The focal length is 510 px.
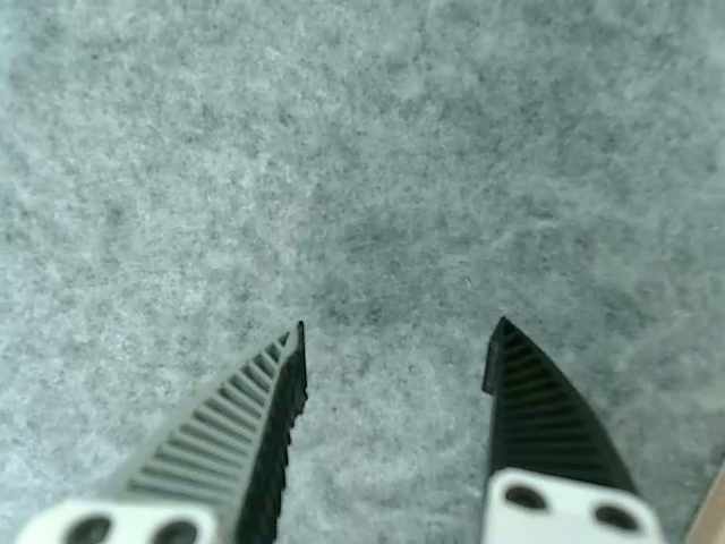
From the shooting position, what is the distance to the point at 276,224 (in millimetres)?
130

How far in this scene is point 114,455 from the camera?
144 mm

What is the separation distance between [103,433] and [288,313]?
0.204 ft

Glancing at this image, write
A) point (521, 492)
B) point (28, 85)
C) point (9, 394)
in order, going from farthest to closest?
point (9, 394) > point (28, 85) > point (521, 492)

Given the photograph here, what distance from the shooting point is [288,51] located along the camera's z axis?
4.72 inches

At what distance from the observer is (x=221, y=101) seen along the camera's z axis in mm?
121

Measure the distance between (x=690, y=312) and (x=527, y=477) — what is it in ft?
0.309

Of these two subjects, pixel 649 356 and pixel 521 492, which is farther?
pixel 649 356

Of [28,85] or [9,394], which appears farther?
[9,394]

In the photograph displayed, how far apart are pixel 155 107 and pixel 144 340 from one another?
6.0cm

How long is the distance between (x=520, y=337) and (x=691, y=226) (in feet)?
0.202

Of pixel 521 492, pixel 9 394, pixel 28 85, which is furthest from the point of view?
pixel 9 394

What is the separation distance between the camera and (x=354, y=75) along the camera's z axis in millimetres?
122

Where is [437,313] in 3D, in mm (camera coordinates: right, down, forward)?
(21, 11, 139)

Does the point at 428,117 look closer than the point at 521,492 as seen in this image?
No

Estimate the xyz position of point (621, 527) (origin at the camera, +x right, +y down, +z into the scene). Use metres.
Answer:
(0.037, 0.036, 0.072)

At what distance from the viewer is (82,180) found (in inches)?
4.91

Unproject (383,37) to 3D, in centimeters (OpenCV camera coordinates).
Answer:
(0.5, -5.6, 12.2)

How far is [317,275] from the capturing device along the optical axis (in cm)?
13.4

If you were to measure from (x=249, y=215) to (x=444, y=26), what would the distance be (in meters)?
0.066

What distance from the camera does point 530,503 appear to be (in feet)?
0.252

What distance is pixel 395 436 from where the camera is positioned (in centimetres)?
14.8
